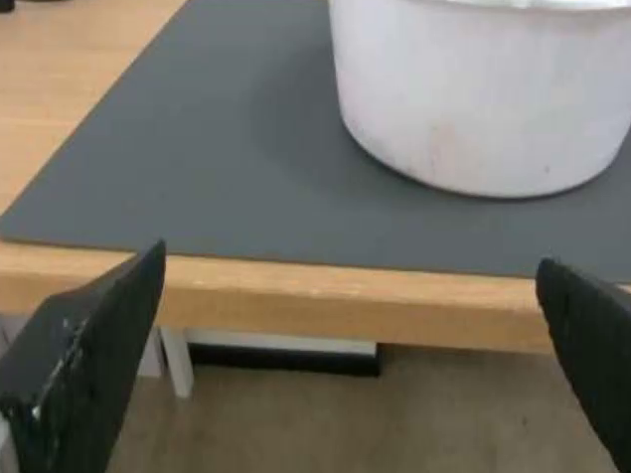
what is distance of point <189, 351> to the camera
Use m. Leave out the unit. 1.231
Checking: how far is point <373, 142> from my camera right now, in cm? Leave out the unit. 30.5
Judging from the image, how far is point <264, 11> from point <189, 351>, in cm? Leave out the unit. 84.9
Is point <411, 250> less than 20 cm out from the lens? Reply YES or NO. NO.
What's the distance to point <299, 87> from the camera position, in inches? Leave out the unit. 15.8
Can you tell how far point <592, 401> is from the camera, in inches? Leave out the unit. 4.1
